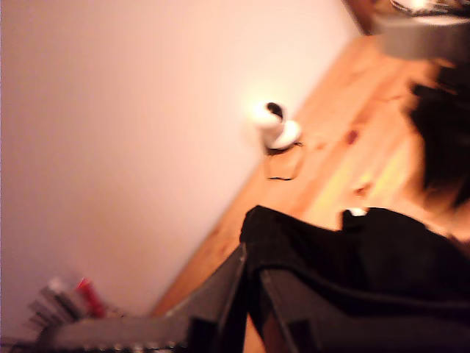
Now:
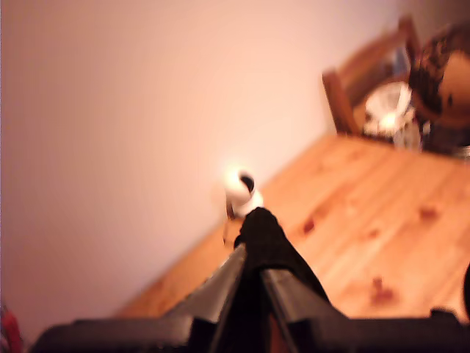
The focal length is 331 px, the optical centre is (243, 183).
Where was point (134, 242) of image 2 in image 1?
[180, 197]
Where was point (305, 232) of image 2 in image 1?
[349, 142]
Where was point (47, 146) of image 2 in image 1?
[69, 118]
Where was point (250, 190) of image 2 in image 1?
[282, 121]
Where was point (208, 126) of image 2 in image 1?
[219, 61]
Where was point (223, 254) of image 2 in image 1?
[269, 191]
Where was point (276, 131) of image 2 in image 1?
[294, 49]
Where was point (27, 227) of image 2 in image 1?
[76, 201]
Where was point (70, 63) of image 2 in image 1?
[64, 27]
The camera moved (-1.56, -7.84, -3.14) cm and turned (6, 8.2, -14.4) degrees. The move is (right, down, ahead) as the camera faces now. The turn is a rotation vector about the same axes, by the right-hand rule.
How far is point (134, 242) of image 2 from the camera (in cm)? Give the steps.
Same point in image 1: (180, 197)
Lens distortion: small
Corrected for the turn = (180, 197) rotated by (-6, -8.2, 14.4) degrees = (123, 210)
Shift in y = 210 − 242 = -32 px
Pixels from centre = 210 − 183 = 27 px
Depth = (focal length × move down − pixels from centre × move ahead) ÷ shift = (331 × (-7.84) − 27 × (-3.14)) ÷ (-32) = (-2595.04 − (-84.78)) ÷ (-32) = -2510.26 ÷ (-32) = 78.4 cm
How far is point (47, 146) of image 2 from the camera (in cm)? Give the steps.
Same point in image 1: (69, 118)
Lens distortion: small
Corrected for the turn = (69, 118) rotated by (-6, -8.2, 14.4) degrees = (28, 99)
Shift in y = 99 − 146 = -47 px
Pixels from centre = 99 − 183 = -84 px
Depth = (focal length × move down − pixels from centre × move ahead) ÷ shift = (331 × (-7.84) − (-84) × (-3.14)) ÷ (-47) = (-2595.04 − 263.76) ÷ (-47) = -2858.8 ÷ (-47) = 60.8 cm
